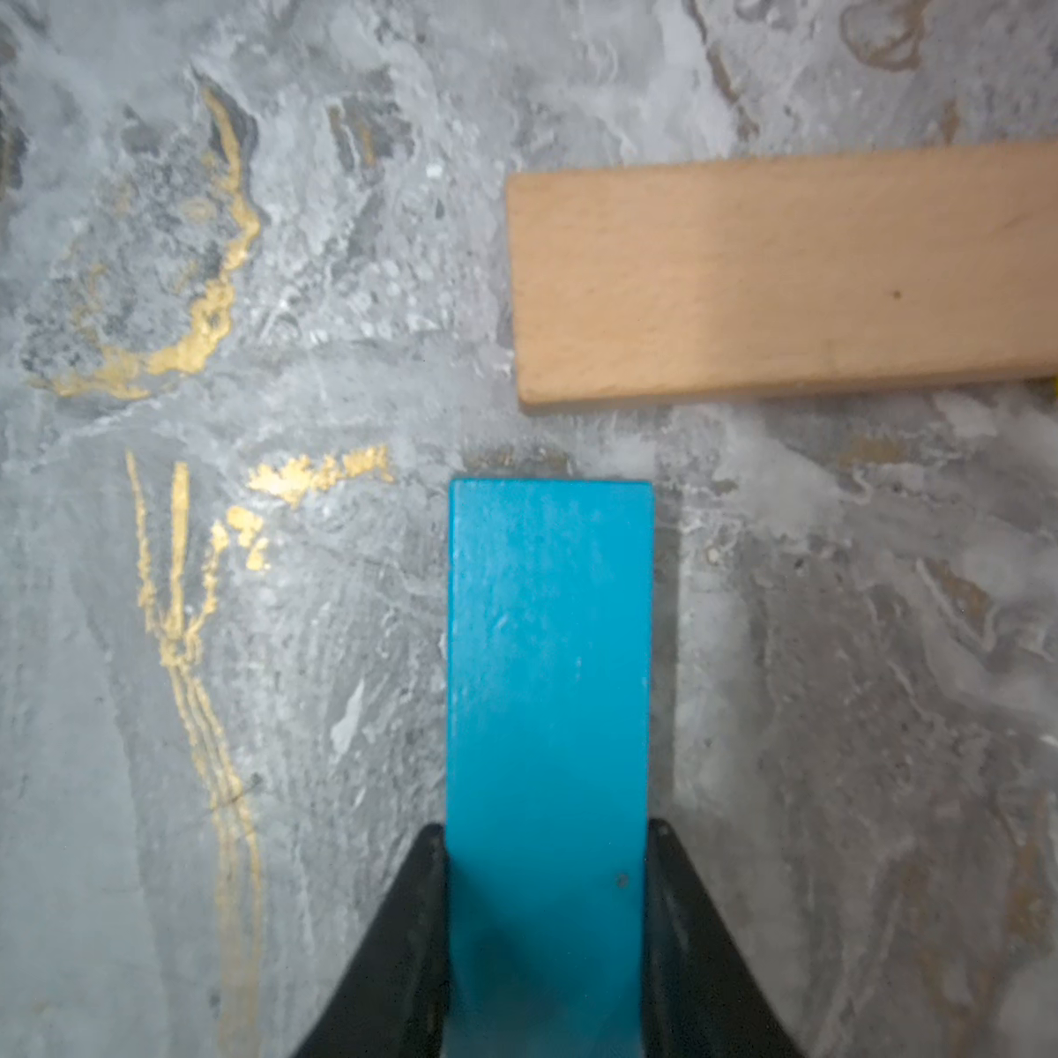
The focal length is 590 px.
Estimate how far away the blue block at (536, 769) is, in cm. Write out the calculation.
Real size ≈ 2.9 cm
Edges: (448, 768), (647, 772)
Apparent size = √((647 - 448)² + (772 - 768)²) = 199 px
Depth = focal length · real size / apparent size = 590 · 2.9 / 199 = 8.6 cm
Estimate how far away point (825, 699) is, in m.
0.101
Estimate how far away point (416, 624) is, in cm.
9.8
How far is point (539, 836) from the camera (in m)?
0.085
